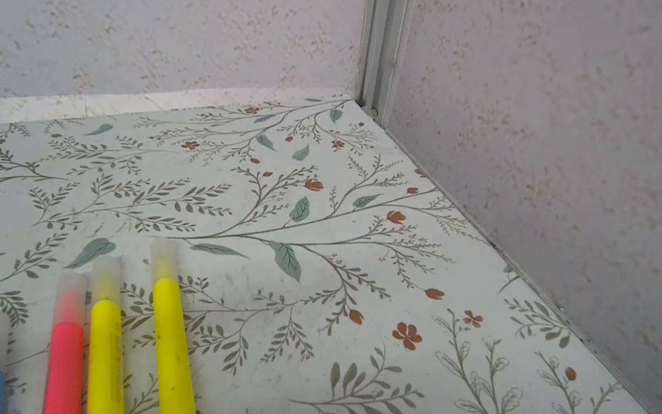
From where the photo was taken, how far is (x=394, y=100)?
511mm

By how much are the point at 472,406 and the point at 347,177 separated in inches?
7.94

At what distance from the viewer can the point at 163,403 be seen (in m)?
0.170

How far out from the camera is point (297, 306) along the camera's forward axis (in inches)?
9.28

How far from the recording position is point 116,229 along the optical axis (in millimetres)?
269

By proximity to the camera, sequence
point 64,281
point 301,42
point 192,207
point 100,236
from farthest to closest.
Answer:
point 301,42
point 192,207
point 100,236
point 64,281

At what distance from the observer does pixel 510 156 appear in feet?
1.159

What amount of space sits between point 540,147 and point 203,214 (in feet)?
0.890

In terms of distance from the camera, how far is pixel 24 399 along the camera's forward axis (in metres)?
0.175

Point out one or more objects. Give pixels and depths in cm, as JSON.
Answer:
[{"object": "pink-red pen", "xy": [65, 383], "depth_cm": 17.1}, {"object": "floral mat", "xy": [357, 281], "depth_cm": 25.7}]

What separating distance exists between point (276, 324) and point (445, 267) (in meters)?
0.125

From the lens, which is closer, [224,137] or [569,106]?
[569,106]

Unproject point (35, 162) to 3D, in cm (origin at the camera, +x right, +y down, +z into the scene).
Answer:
(-25.3, -3.5, 31.9)

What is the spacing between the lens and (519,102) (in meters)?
0.340

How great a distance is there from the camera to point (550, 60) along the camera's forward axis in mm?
310

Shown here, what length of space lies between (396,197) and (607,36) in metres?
0.171

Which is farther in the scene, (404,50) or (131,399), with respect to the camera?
(404,50)

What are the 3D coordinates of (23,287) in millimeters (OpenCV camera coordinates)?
(-186, 46, 222)
